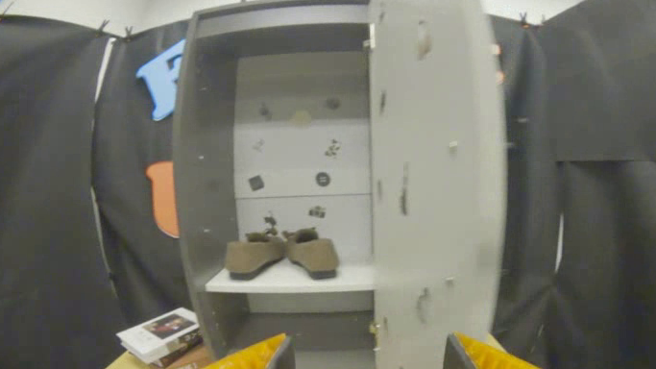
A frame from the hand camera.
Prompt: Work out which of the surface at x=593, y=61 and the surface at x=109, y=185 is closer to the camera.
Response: The surface at x=593, y=61.

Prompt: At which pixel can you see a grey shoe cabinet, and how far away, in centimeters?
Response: x=204, y=157, 63.9 centimeters

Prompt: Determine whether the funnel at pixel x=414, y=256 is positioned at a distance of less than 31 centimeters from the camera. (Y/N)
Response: Not visible.

